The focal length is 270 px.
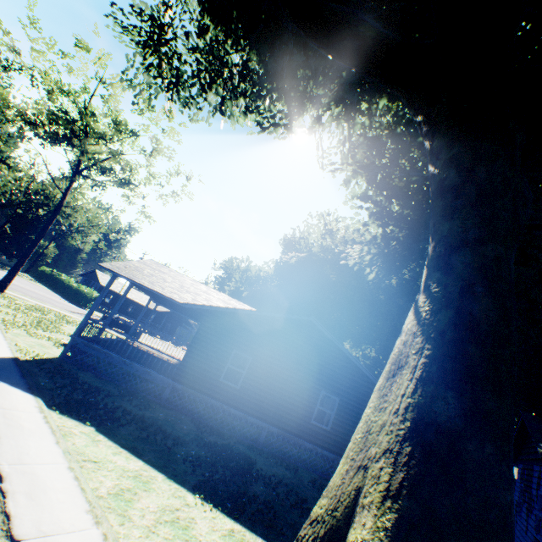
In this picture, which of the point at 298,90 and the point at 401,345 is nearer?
the point at 401,345

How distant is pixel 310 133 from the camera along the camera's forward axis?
59.0 feet

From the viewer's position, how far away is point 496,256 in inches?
242

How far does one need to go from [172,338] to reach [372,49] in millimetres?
58562

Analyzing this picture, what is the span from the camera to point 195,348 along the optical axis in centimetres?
1340

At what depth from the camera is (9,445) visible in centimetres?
528

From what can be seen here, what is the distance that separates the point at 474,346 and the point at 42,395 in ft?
37.4

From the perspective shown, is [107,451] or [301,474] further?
[301,474]

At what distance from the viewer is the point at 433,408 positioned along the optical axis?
4836 mm

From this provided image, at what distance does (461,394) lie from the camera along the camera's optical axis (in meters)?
4.89

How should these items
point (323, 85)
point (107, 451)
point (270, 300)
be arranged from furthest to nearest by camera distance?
point (270, 300)
point (323, 85)
point (107, 451)

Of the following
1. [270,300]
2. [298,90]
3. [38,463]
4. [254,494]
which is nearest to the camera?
[38,463]

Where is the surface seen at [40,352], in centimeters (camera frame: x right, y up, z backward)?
(-1008, -357, -1184)

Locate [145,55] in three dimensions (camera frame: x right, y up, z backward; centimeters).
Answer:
(-820, 1405, -1767)

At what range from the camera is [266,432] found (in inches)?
512

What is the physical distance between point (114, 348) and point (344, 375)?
1248 centimetres

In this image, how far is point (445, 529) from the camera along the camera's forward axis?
4012 millimetres

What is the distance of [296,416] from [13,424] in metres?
10.9

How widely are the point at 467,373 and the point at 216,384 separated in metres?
10.9

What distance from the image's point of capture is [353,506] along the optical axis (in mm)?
4965

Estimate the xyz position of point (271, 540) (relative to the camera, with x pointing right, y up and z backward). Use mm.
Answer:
(10, -6244, -6273)

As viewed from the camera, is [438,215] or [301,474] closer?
[438,215]

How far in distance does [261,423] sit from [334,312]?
1590 cm
